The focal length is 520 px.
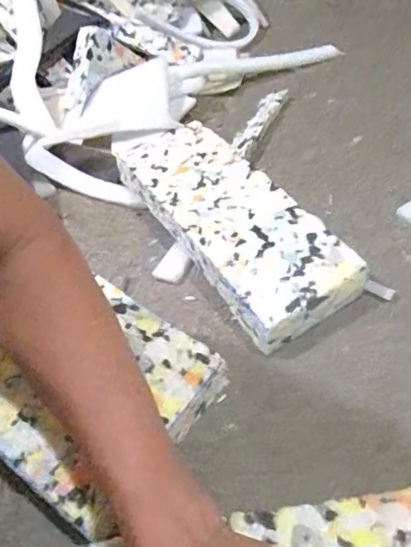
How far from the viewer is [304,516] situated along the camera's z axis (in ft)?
1.093

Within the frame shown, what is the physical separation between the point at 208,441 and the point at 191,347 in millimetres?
76

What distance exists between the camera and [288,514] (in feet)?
1.098

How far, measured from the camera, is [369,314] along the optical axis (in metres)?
0.482

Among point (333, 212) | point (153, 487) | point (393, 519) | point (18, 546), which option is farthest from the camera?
point (333, 212)

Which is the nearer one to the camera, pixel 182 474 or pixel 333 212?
pixel 182 474

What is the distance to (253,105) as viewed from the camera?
2.439ft

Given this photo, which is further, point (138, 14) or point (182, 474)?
point (138, 14)

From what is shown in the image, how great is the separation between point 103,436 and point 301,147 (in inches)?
18.95

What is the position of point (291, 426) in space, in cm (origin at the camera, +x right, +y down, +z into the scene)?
(7.1, 12.4, 42.2)

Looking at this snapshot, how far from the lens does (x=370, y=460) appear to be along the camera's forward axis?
393 mm

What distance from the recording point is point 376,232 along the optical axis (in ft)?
1.795

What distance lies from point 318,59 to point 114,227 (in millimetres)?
466

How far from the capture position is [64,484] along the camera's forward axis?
1.176ft

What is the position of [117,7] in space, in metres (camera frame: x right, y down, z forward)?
(-0.141, -0.430, 0.834)

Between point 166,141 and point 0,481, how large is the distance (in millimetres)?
405

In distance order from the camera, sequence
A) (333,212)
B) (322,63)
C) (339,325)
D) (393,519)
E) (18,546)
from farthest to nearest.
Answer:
(322,63)
(333,212)
(339,325)
(18,546)
(393,519)

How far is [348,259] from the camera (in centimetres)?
46.7

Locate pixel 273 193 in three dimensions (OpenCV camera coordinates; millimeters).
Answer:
(70, -83, 532)

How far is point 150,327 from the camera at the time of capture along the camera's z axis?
442mm

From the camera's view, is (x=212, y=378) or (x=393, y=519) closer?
(x=393, y=519)

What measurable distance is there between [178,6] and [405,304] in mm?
665

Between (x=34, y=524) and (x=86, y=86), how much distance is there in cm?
56.9
